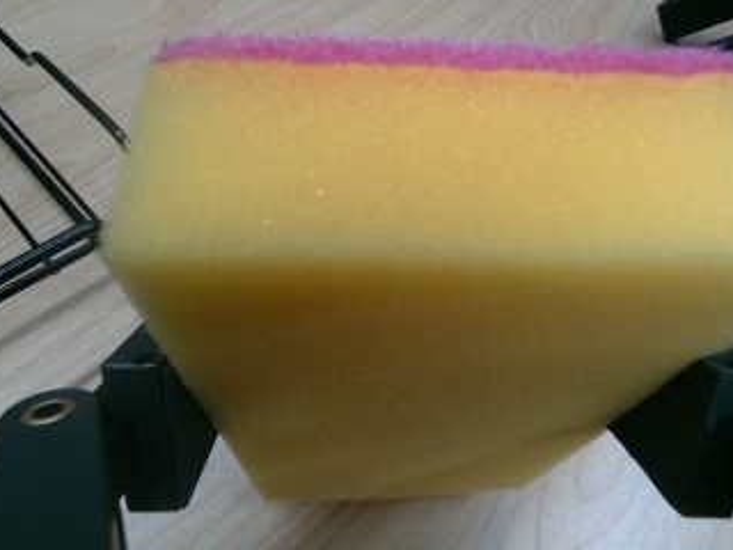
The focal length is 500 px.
Question: Tell me the distance from the camera to the sponge located at 470,262.
Answer: Approx. 3.9 centimeters

Question: depth of the surface at 179,525
Answer: Approx. 13.6 centimeters

Question: Distance of the surface at 383,324 from the lens?
Answer: Approx. 4.6 centimeters

Question: Distance of the surface at 502,445 from the lens?
Answer: Approx. 8.6 centimeters

Question: Depth estimate for the surface at 72,99, please.
Answer: Approx. 22.3 centimeters

